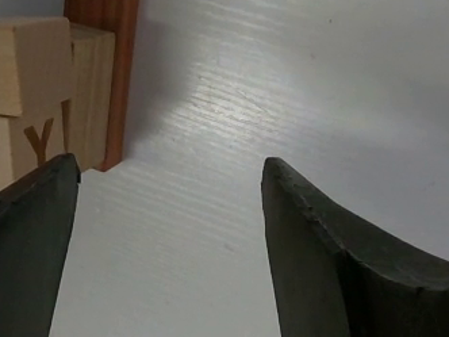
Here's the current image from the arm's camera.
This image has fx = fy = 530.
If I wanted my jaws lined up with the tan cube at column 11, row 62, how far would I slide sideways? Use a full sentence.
Measured left/right from the fingertips, the tan cube at column 11, row 62 sits 52 mm to the left.
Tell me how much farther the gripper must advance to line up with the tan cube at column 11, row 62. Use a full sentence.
Looking down the gripper's axis, the fingertips are behind the tan cube at column 11, row 62 by 40 mm.
